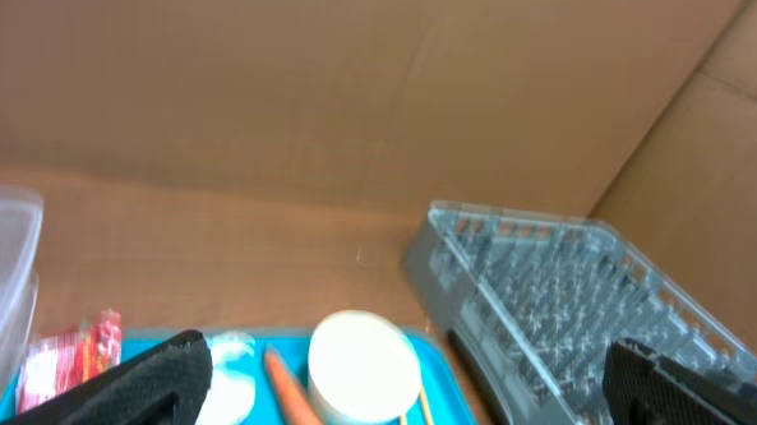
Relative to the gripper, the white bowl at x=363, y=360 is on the left.
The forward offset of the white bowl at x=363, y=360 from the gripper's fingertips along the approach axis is 258 mm.
